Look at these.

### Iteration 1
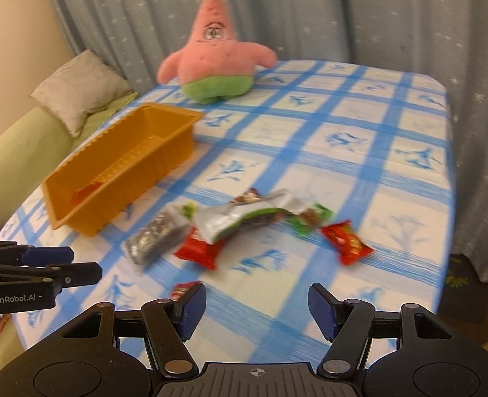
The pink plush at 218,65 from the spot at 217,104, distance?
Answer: 9.6 cm
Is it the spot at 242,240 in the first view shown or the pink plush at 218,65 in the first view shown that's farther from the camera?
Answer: The pink plush at 218,65 in the first view shown

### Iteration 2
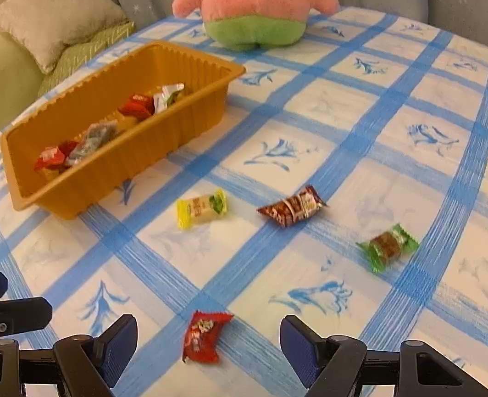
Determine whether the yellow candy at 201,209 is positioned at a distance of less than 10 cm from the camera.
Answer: No
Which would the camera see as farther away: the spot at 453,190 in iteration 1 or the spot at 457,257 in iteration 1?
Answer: The spot at 457,257 in iteration 1
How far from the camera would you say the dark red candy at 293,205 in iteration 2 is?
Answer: 27.1 cm

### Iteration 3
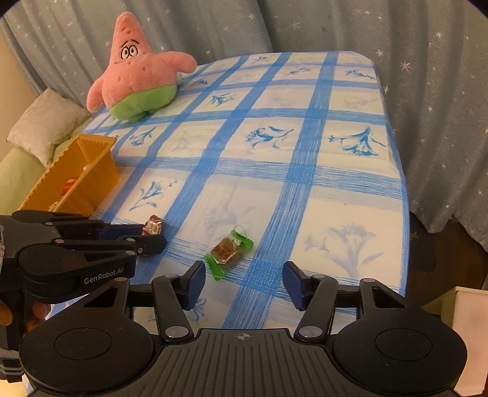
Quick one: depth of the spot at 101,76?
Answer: 35.1 cm
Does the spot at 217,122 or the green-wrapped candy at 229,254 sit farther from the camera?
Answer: The spot at 217,122

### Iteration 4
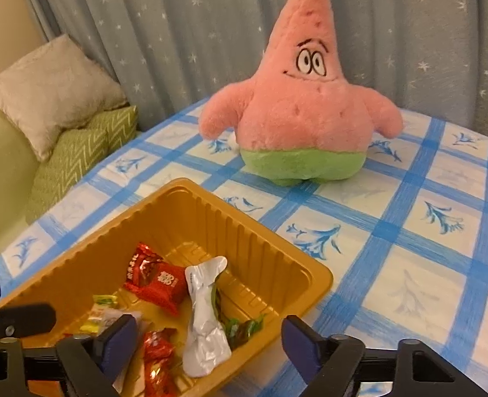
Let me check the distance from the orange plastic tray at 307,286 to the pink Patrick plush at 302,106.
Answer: 18.5 cm
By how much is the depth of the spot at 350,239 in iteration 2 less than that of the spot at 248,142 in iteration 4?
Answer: 11.6 cm
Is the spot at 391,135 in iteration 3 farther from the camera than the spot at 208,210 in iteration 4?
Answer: No
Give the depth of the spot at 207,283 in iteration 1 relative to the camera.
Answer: 25.2 cm
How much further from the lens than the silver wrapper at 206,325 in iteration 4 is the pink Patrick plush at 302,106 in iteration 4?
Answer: 7.0 cm
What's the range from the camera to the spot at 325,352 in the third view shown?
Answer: 4.9 cm
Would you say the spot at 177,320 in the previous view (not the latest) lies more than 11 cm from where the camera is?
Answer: No
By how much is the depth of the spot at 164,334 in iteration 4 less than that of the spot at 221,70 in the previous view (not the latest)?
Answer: 22.9 cm
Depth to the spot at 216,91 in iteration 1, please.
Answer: 52.4 cm
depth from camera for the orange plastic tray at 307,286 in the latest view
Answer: 24.0 cm
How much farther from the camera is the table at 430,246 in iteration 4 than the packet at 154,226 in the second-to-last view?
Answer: 8.9 cm
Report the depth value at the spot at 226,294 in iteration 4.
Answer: 30.7 cm
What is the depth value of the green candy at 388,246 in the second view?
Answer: 23.4 cm
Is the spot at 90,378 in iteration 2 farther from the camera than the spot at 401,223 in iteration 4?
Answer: No
